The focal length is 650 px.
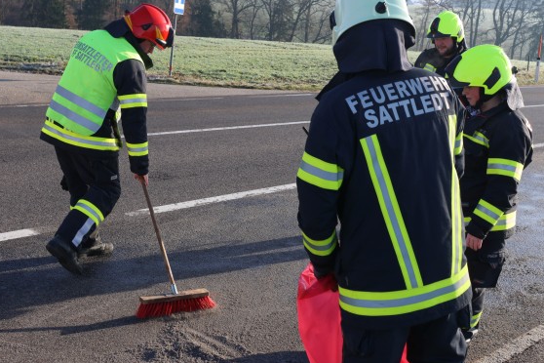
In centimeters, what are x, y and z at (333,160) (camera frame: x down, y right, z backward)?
(-8, 22, -232)

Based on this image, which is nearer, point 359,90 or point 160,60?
point 359,90

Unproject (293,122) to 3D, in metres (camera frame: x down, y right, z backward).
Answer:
(-1.14, 0.42, -12.50)

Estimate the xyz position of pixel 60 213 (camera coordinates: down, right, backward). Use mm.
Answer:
(308, -2050, -6253)

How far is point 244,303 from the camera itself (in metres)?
4.65

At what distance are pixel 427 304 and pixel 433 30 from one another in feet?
14.9

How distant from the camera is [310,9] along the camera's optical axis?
7718 centimetres

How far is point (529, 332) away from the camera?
14.5ft

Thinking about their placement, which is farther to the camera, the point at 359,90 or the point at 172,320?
the point at 172,320

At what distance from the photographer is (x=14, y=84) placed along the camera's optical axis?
1573 cm

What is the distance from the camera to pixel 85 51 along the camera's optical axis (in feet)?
15.5

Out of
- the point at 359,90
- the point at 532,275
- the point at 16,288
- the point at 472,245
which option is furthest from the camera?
the point at 532,275

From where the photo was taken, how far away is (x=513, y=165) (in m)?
3.60

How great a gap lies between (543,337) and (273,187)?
3.94m

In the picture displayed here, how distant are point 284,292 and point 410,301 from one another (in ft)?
8.37

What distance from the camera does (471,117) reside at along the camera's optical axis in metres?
3.86

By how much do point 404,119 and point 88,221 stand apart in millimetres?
3060

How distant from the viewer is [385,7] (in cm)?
237

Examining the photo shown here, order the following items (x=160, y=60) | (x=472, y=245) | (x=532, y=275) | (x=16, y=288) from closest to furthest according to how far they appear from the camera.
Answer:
(x=472, y=245)
(x=16, y=288)
(x=532, y=275)
(x=160, y=60)

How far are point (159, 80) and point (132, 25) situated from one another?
1425 centimetres

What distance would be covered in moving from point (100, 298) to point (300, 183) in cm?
265

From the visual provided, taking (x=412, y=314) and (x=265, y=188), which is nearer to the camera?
(x=412, y=314)

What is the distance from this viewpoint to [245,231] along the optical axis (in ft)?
20.2
